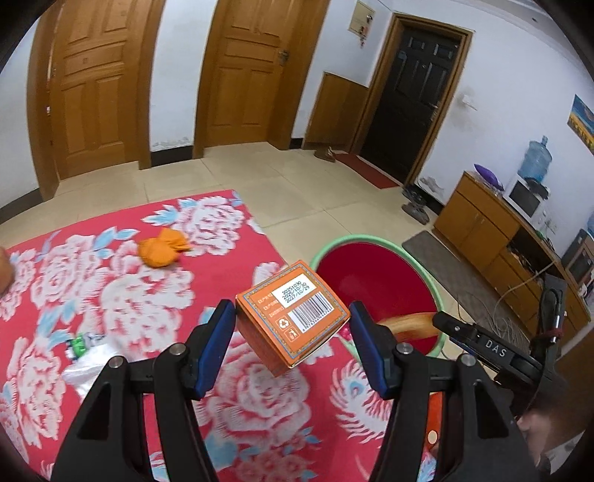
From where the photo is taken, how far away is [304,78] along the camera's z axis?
65.73 inches

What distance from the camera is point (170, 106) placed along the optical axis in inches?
47.96

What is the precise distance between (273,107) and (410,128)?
149.7 cm

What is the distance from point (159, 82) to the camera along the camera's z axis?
1040 millimetres

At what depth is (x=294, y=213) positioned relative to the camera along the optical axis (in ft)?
4.493

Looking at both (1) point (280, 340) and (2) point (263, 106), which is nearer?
(1) point (280, 340)

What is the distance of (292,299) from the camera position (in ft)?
0.370

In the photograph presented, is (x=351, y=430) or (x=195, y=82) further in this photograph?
(x=195, y=82)

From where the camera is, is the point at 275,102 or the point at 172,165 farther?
the point at 275,102

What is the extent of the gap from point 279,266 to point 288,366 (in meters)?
0.197

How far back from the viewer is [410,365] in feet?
0.209

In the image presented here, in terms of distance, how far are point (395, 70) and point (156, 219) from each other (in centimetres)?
290.9

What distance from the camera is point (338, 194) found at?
1706 mm

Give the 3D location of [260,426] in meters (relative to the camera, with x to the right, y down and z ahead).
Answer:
(-0.028, 0.154, 0.147)

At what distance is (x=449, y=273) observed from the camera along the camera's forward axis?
129.3 centimetres

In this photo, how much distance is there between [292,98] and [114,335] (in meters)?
2.207

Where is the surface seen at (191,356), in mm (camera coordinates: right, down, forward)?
(-38, 41, 72)

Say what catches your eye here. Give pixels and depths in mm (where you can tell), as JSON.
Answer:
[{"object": "red bin", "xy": [375, 274], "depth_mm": 421}, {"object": "orange box", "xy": [293, 319], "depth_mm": 106}, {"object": "clear plastic bag", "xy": [89, 363]}, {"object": "red floral cloth", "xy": [148, 281], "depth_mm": 222}]
